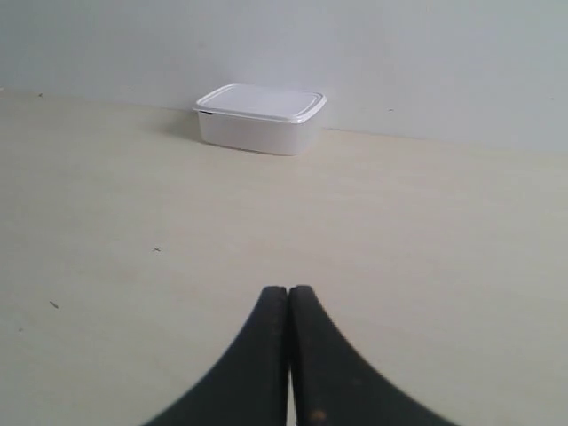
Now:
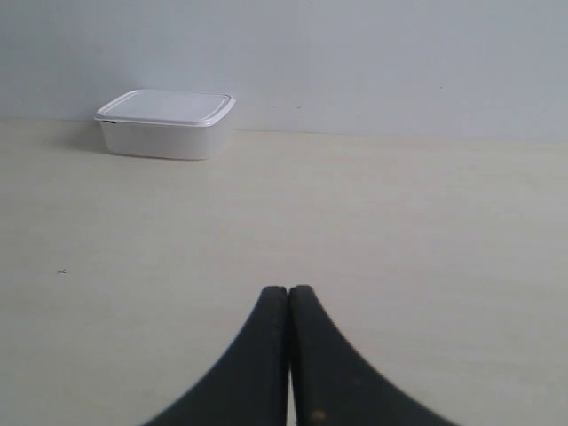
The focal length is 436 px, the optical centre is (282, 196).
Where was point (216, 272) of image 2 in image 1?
[298, 267]
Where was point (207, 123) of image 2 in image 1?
[298, 120]
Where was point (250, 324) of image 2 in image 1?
on the gripper
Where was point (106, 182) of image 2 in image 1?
[199, 169]
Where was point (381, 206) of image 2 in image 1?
[474, 219]
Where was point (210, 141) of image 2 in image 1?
[299, 138]
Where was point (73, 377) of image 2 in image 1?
[160, 349]
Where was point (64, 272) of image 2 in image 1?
[158, 249]
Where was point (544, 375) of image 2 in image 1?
out of view
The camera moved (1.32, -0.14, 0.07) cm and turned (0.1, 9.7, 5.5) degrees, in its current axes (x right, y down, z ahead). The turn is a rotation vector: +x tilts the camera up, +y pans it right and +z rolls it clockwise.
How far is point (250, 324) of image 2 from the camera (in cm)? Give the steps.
In image 1: it moves with the camera, so can't triangulate
Estimated depth ≈ 9.4 cm
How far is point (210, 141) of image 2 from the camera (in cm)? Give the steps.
In image 1: (299, 138)
Lens distortion: small
With the camera's turn undone = (299, 138) rotated by (-0.1, -9.7, -5.5) degrees = (219, 140)
Parallax in x = 219 − 210 = 9 px, too small to triangulate
Estimated depth ≈ 61.9 cm
